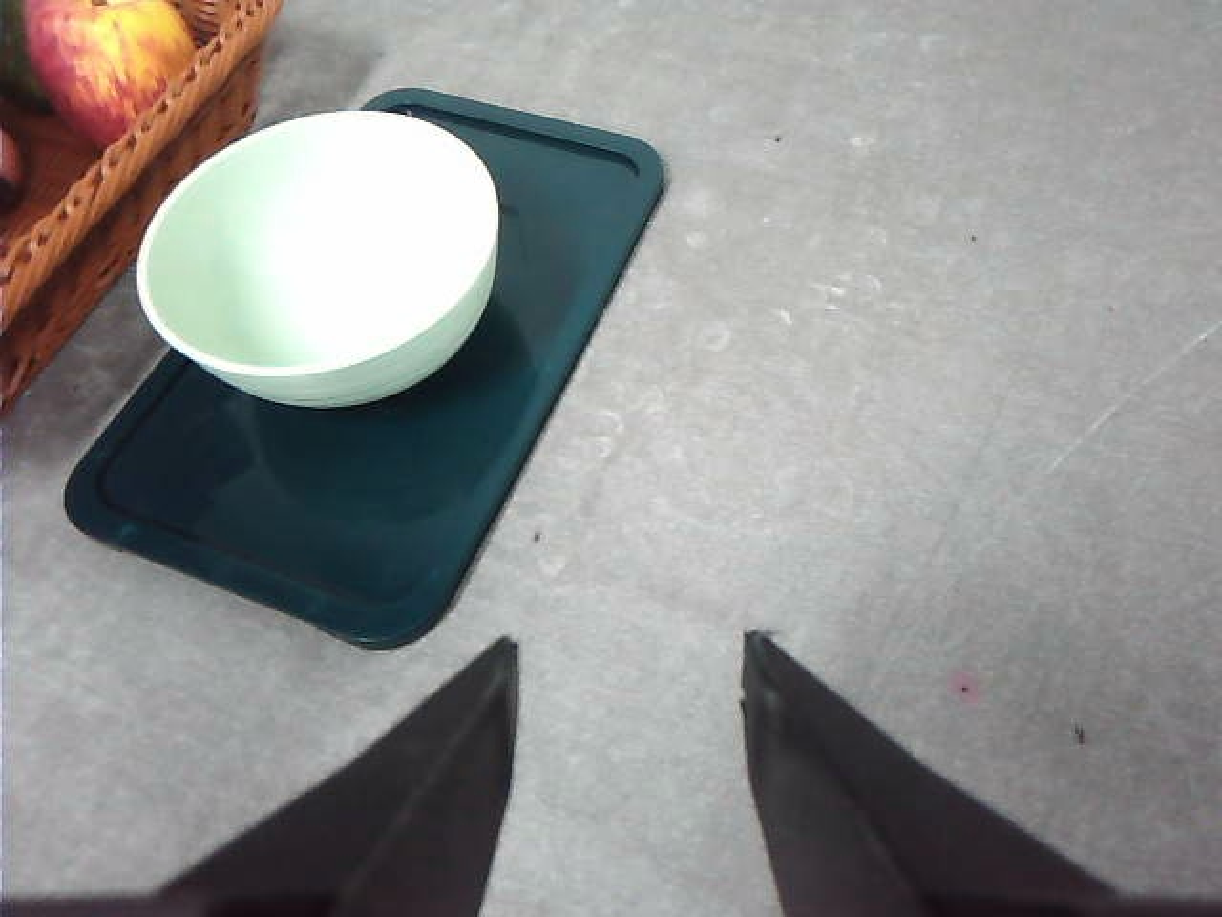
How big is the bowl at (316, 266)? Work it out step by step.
Actual span ~ 12.3 cm
Edge pixels: (138, 258), (495, 258)
Span in pixels = 495 - 138 = 357 px
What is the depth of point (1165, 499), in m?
0.32
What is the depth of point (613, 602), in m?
0.31
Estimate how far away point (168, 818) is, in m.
0.28
